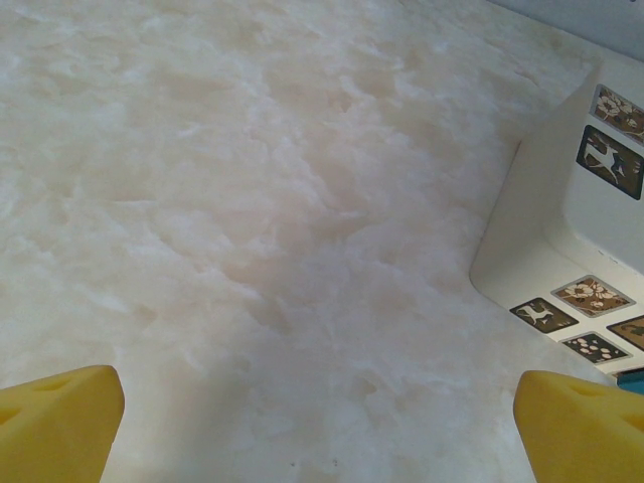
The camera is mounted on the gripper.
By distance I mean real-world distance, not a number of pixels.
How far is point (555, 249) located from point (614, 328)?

Around 69 mm

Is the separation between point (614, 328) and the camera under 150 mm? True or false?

False

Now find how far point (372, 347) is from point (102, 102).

Around 227 mm

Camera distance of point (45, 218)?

Around 209 mm

